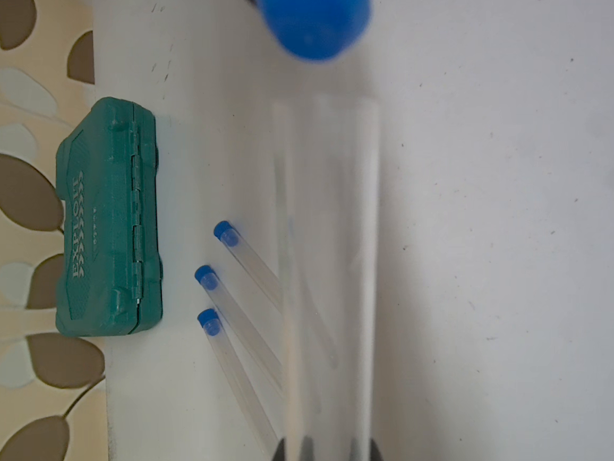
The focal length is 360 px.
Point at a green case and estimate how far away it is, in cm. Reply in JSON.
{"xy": [108, 286], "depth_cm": 36.0}
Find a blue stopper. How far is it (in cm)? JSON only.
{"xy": [224, 226], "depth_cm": 31.2}
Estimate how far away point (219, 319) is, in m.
0.33
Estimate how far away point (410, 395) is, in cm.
20.8
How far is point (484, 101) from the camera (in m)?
0.19
